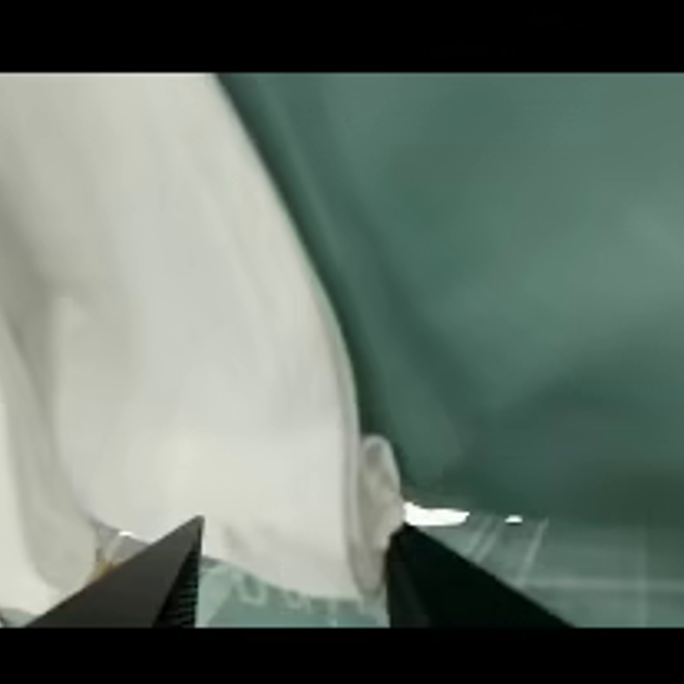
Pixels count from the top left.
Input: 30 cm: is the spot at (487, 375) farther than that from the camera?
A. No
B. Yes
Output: A
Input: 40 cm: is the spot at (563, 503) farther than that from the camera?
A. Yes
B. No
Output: B
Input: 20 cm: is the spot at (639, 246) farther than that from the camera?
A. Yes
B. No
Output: B
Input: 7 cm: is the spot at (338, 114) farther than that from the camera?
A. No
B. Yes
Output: B
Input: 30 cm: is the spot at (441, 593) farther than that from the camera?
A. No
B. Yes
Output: A
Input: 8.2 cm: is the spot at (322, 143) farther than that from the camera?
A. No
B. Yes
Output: B
